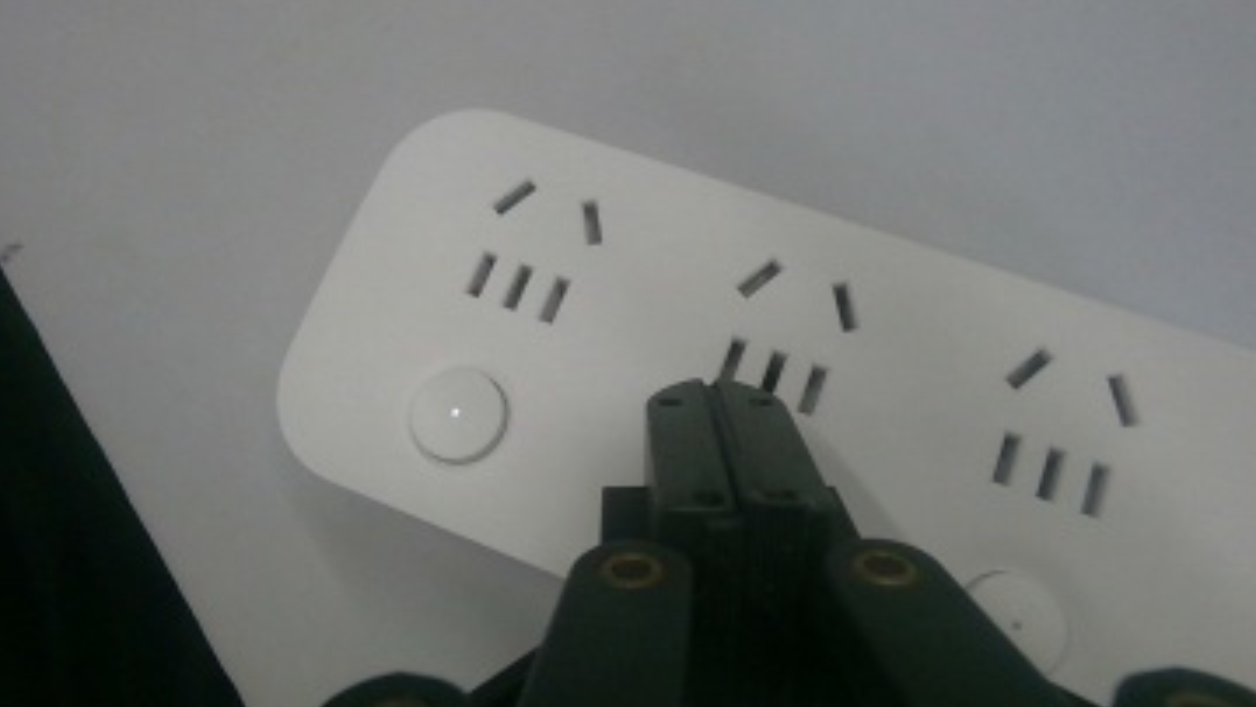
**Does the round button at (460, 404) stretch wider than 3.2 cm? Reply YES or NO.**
NO

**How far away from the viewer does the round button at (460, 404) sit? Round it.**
12 cm

